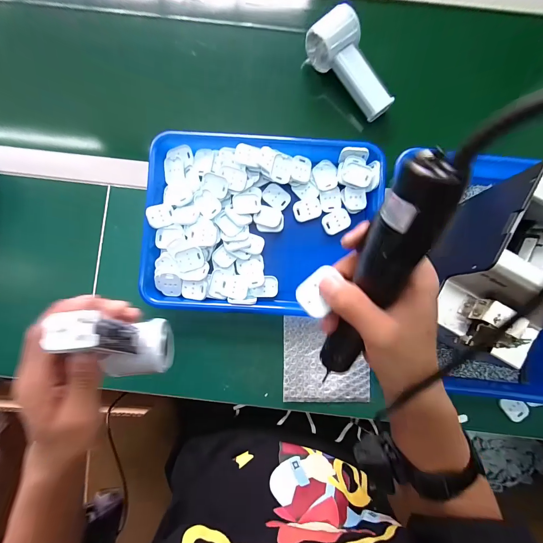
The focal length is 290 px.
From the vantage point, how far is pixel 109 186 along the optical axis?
43.2 cm

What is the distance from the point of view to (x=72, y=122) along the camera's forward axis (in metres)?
1.236

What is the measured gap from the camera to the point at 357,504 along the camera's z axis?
0.349m

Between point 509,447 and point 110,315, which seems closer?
point 110,315

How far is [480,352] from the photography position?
0.346m

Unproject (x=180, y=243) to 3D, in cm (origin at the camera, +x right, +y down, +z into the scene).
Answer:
(-12.8, -3.9, 40.3)

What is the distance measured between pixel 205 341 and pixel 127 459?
0.224 metres

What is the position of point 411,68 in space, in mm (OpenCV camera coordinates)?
(429, -624, 953)

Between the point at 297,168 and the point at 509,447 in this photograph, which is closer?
the point at 297,168

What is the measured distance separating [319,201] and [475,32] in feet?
2.568

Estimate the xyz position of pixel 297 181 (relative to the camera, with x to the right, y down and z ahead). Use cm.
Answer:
(3.6, -12.9, 42.9)

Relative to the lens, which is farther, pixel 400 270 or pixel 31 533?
pixel 31 533

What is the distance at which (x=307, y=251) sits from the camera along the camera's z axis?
43.5 centimetres

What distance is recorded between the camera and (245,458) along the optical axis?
375mm

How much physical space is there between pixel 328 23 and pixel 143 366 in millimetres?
498

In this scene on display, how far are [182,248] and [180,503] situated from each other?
327mm

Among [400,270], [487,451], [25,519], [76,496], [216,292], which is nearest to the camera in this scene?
[400,270]

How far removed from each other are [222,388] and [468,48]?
1058 mm

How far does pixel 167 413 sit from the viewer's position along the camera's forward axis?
0.491m

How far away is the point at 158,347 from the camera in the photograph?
294mm

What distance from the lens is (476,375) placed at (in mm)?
413

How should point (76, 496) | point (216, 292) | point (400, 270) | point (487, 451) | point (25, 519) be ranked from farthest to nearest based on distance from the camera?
point (487, 451), point (216, 292), point (76, 496), point (25, 519), point (400, 270)

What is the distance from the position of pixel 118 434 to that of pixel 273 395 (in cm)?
25.3
